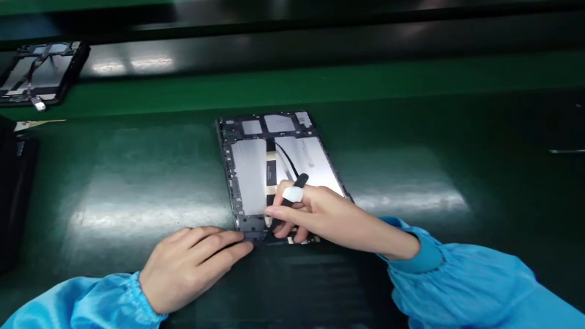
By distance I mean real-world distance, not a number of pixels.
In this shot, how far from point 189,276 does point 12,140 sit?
377 millimetres

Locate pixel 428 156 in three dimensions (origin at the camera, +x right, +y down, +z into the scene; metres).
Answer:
(0.197, -0.024, 0.451)

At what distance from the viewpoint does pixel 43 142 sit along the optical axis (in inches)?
11.49

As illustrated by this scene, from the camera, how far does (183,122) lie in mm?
371

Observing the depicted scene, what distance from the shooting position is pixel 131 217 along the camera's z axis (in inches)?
11.91

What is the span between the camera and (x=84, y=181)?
0.297m

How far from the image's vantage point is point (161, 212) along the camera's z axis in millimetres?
315

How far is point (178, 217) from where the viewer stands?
32.0 centimetres

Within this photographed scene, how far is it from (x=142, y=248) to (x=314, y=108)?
0.394 meters

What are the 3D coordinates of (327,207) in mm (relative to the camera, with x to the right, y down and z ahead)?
(31, 56, 283)

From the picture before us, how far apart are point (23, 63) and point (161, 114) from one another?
400 mm

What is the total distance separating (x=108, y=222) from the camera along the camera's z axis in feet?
0.953

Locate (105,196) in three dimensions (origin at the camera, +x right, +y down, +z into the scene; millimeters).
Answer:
(-269, 71, 300)

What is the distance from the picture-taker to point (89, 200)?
0.961 ft

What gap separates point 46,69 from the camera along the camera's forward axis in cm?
34.4
